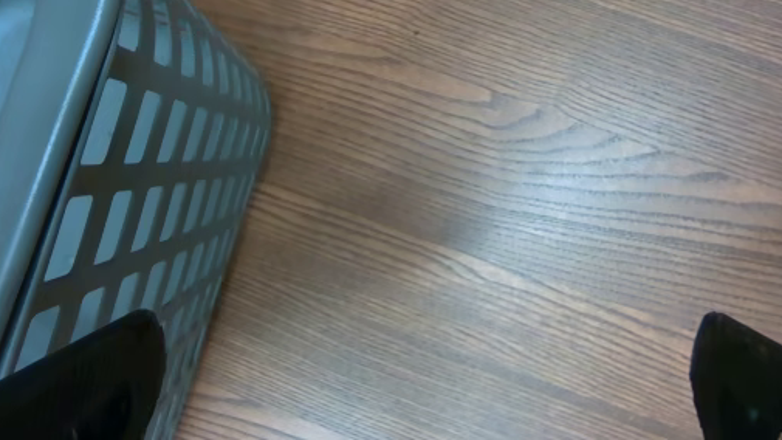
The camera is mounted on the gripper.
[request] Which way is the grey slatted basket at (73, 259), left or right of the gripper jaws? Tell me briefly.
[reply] Hmm, left.
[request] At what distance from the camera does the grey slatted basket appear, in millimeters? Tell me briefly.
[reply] Around 163 mm.
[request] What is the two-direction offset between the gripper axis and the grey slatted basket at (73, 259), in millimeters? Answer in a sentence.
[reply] Move the gripper 114 mm left and 28 mm down.
